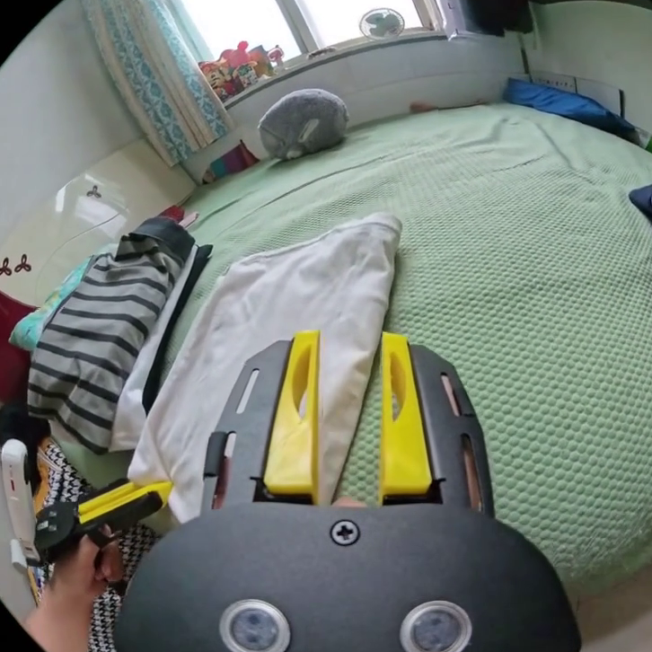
- Tell me how far into the scene pixel column 155, row 304 sits, measured from the camera. Give it in mm. Tell me briefly.
- I'd say 371 millimeters.
- Where along the depth axis is the t-shirt @ column 280, row 319, counting from the camera? Give it in mm. Tell me briefly.
- Maybe 294 millimeters.
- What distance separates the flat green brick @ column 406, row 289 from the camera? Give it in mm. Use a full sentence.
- I'd need a view that shows the flat green brick, and this one doesn't.
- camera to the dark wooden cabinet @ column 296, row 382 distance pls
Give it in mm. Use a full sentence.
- I'd need a view that shows the dark wooden cabinet, and this one doesn't.
